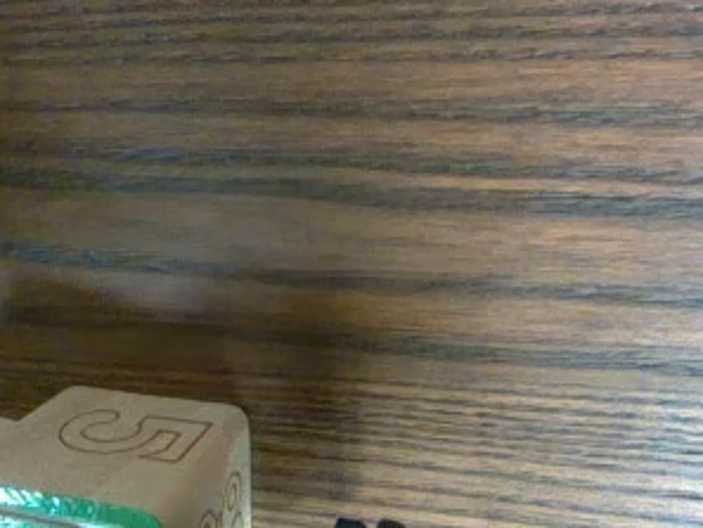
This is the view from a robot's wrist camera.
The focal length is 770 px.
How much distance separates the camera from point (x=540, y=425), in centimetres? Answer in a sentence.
It's about 10.3 cm away.
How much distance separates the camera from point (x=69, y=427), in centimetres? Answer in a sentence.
It's about 10.2 cm away.
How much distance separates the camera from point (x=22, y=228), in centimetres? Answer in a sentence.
It's about 11.1 cm away.
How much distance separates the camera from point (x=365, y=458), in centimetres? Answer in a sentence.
It's about 10.9 cm away.
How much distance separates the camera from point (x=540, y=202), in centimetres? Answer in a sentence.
It's about 9.7 cm away.
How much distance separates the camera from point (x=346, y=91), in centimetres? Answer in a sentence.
It's about 9.8 cm away.
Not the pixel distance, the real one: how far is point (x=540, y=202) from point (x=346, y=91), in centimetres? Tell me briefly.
Best guess: 2.8 cm.
